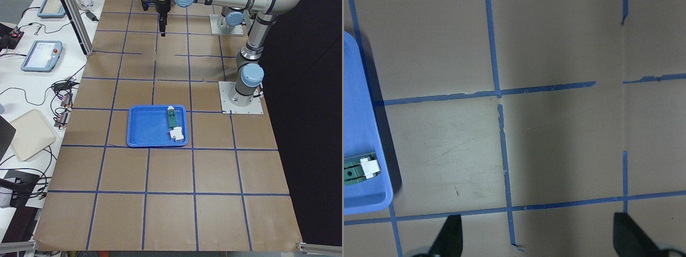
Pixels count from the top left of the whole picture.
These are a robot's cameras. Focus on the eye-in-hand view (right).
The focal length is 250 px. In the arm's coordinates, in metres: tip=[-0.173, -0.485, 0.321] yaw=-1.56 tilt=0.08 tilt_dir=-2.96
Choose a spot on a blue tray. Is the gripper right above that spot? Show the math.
Blue tray: at (358, 106)
Where the gripper would land: (520, 128)
Gap right in the image ~ -0.308 m
Gap up in the image ~ 0.046 m
Image right, in the arm's axes = (cos(yaw), sin(yaw)) = (cos(-1.56), sin(-1.56)) = (0.011, -1.000)
Image up, in the arm's axes = (-sin(yaw), cos(yaw)) = (1.000, 0.011)
Move = gap right * image right + gap up * image up = -0.308 * (0.011, -1.000) + 0.046 * (1.000, 0.011) = (0.043, 0.309) m
New position = tip + move = (-0.173, -0.485) + (0.043, 0.309) = (-0.130, -0.176) m
Length of the move = sqrt(0.043**2 + 0.309**2) = 0.312 m
Lined up (within 0.02 m)? 0.312 >= 0.02, so no
